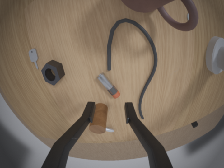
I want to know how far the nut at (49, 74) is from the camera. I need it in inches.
5.9 in, roughly.

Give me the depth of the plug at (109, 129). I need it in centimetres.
Roughly 22.3 cm from the viewpoint.

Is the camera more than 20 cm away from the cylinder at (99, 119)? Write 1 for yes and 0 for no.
0

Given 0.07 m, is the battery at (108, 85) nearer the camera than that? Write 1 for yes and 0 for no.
0

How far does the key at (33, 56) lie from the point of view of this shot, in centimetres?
Around 13.6 cm.

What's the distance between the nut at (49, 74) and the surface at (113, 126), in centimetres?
My estimate is 19.6 cm.

